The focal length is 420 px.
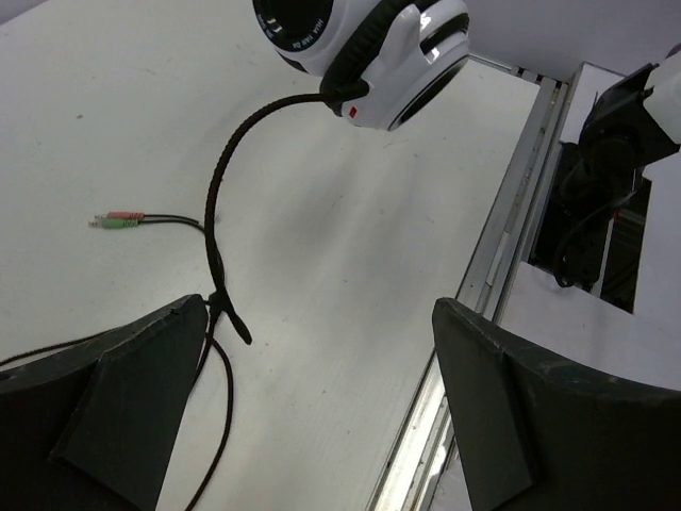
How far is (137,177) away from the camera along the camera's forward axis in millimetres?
457

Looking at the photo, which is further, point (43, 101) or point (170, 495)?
point (43, 101)

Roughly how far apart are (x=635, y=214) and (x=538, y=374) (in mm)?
533

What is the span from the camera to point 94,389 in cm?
8.3

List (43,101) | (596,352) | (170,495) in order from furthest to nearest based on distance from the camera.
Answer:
(43,101) > (596,352) > (170,495)

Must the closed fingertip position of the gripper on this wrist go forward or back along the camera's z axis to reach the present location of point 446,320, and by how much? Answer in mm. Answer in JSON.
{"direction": "back", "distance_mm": 19}

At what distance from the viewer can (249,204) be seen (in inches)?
17.73

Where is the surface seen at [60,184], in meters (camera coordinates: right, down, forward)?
(-0.293, -0.080, 0.444)

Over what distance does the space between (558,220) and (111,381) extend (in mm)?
489

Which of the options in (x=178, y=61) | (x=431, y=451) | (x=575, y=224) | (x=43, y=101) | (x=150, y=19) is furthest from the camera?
(x=150, y=19)

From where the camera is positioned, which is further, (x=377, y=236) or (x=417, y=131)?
(x=417, y=131)

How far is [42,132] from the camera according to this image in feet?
1.572

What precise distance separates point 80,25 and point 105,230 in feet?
1.212

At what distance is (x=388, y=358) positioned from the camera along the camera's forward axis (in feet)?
1.235

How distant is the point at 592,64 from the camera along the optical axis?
2.035ft

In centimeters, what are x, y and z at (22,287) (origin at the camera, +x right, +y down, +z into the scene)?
(-28.6, 2.6, 38.2)

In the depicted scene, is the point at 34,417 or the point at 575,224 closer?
the point at 34,417

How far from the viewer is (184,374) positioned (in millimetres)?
131

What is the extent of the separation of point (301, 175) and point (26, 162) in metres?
0.304

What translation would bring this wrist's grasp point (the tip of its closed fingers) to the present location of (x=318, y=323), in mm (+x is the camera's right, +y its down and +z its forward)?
(-7, 42, 239)

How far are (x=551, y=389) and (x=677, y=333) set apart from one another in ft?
1.545

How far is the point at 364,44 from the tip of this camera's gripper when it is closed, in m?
0.159

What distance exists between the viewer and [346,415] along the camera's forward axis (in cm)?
34.8

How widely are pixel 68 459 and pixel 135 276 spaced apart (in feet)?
1.154

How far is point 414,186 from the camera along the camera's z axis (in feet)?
1.580

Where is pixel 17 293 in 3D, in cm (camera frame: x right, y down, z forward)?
(-28.9, 3.1, 37.8)

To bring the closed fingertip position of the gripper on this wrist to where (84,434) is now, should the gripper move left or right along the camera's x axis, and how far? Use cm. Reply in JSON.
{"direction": "left", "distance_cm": 4.2}
